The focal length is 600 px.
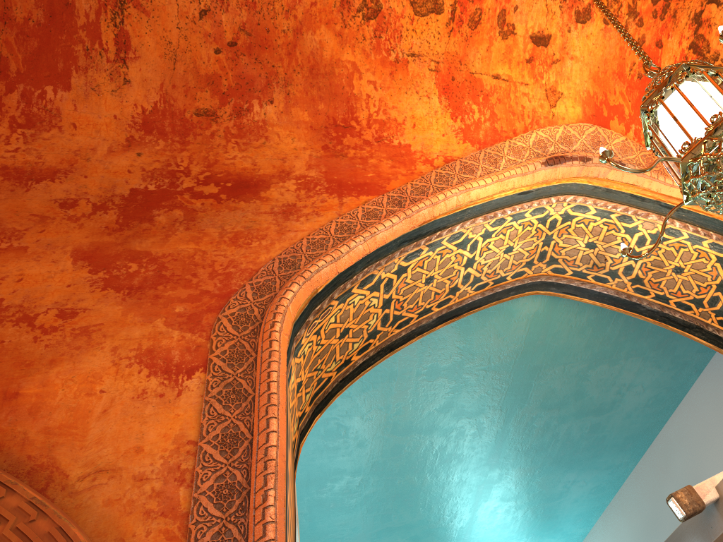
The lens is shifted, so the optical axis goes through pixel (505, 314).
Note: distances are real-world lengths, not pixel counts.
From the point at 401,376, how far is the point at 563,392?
177cm

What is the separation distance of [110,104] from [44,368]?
1.73 m

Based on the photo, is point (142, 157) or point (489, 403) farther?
point (489, 403)

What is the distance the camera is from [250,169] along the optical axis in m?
3.38

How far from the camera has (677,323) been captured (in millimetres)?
4834

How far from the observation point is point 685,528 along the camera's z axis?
14.4ft

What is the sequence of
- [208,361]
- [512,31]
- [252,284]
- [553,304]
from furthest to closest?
[553,304] > [512,31] > [252,284] > [208,361]

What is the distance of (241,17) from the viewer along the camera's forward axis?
3.51 meters

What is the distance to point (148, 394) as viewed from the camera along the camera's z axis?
2329 mm

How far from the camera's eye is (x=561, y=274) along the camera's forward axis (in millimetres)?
4736

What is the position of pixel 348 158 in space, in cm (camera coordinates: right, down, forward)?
(-97, -94, 362)

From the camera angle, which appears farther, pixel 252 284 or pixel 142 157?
pixel 142 157

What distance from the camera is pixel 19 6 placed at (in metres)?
3.19

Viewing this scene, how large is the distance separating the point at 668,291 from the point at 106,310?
3.64 metres

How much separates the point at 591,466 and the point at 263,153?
18.6 ft

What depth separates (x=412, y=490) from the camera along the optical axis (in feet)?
22.9

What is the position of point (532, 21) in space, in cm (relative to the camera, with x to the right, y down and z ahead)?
(14, -196, 402)

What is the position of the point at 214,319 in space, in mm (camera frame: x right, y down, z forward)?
(-1281, 23, 2637)

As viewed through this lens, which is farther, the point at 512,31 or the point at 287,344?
the point at 512,31

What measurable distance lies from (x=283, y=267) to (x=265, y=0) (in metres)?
1.77

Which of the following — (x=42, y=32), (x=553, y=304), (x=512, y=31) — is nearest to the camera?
(x=42, y=32)

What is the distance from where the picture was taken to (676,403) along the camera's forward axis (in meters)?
6.98

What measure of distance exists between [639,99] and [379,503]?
520 cm
